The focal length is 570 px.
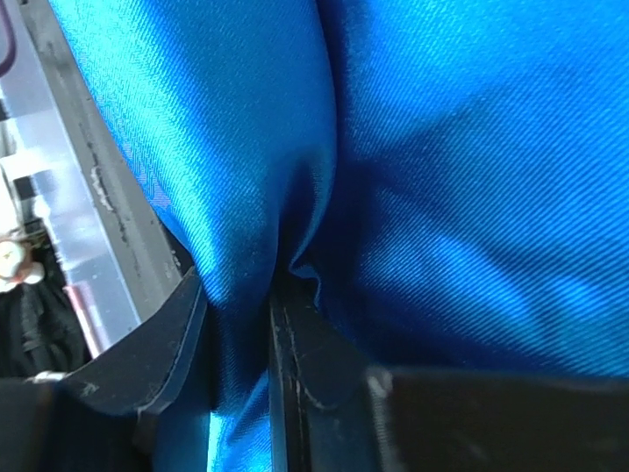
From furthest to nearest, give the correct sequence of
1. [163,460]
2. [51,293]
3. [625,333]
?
[51,293], [625,333], [163,460]

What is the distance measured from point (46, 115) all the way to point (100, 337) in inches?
11.10

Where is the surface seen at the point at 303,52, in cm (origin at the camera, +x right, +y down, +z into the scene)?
(-0.2, -3.2, 9.9)

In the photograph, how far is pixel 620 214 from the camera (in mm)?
72

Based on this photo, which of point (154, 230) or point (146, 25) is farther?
point (154, 230)

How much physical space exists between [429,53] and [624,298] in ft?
0.139

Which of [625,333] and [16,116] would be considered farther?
[16,116]

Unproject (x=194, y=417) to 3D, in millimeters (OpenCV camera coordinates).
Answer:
(-19, 28, 88)

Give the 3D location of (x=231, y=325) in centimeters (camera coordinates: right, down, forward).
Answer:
(-1.7, 1.8, 11.4)

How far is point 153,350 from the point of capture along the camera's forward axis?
8.6 centimetres

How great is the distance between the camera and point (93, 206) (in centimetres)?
36.9

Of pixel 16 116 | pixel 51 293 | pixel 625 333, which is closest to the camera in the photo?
pixel 625 333

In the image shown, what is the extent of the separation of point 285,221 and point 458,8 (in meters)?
0.051

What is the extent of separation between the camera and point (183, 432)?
72 millimetres

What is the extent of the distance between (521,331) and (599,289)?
17 mm

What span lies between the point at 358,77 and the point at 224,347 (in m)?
0.059

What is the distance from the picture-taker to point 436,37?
84mm

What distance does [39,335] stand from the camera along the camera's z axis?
3.231 feet

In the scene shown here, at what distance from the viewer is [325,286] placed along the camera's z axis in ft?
0.449

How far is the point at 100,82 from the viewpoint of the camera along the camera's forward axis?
0.333 feet

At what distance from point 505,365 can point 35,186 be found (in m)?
0.726

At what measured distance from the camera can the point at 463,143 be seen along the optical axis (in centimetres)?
8.8
